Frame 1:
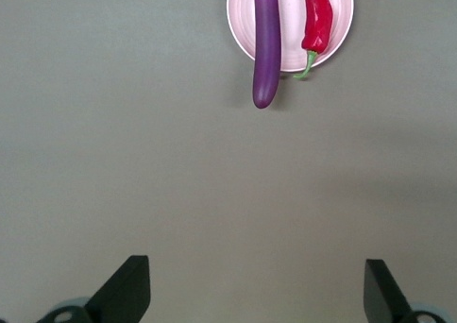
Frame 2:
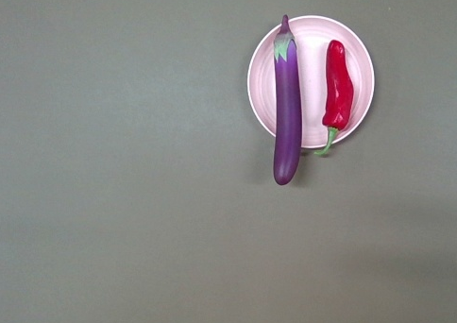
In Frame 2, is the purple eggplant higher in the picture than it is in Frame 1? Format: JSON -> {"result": "no"}
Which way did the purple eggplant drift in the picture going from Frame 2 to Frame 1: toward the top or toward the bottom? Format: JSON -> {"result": "toward the top"}
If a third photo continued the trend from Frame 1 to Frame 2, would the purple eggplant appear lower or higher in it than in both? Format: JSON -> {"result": "lower"}
